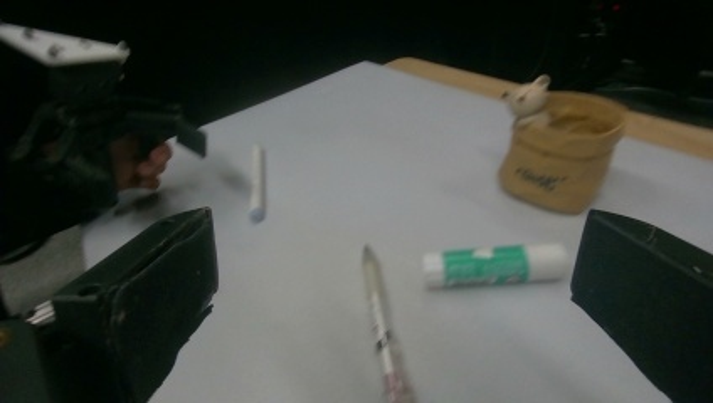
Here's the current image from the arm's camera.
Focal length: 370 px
Please give distance of the spot at pixel x=390, y=351 from the spot at pixel x=634, y=155. (Unit: mm) Answer in JSON.
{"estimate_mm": 310}
Tell me how far into the scene the spot at pixel x=517, y=163 sits, measured from the camera. (Unit: mm) Answer in JSON.
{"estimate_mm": 305}
please estimate depth for the spot at pixel x=369, y=240
(Unit: mm) Answer in JSON.
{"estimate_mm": 316}
Of the two, the spot at pixel x=634, y=155 and the spot at pixel x=390, y=351, which is closest to the camera? Answer in JSON.
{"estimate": "spot at pixel x=390, y=351"}
Find which of the spot at pixel x=599, y=41 and the spot at pixel x=638, y=329 lies farther from the camera. Answer in JSON.
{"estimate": "spot at pixel x=599, y=41"}
What is the distance between the spot at pixel x=599, y=41 and the spot at pixel x=638, y=329, measured point to point, in mm? Answer in JSON.
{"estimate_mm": 1994}
For this image, determine the depth of the spot at pixel x=651, y=125. (Unit: mm) Answer in JSON.
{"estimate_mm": 422}
